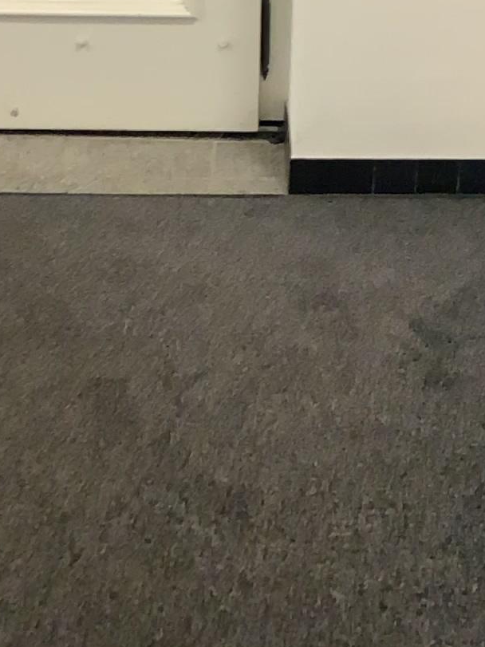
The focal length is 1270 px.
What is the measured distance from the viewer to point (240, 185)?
2.97 m

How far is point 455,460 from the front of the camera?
2188 mm

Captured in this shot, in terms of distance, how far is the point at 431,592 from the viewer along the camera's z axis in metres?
1.95

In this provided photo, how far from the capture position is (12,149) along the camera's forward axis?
311 centimetres

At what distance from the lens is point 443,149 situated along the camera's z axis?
115 inches

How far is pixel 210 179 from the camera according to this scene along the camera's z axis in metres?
2.99

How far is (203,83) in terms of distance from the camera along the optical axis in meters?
3.09

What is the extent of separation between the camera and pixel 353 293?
8.57ft

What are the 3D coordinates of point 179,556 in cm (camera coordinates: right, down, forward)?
(-10, 35, 200)

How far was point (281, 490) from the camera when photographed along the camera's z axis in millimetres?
2127
